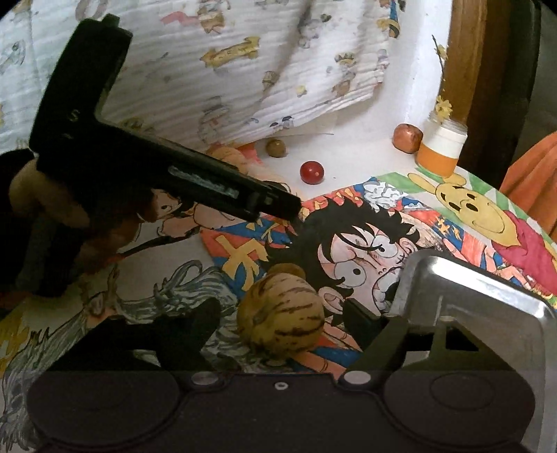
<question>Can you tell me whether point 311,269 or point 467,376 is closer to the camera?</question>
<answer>Point 467,376.</answer>
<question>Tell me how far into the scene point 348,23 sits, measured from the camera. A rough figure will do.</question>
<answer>268 millimetres.</answer>
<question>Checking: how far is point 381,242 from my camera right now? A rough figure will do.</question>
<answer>251 millimetres.</answer>
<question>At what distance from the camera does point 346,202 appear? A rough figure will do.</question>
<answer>300 millimetres.</answer>
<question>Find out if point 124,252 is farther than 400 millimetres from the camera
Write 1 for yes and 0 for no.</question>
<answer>0</answer>
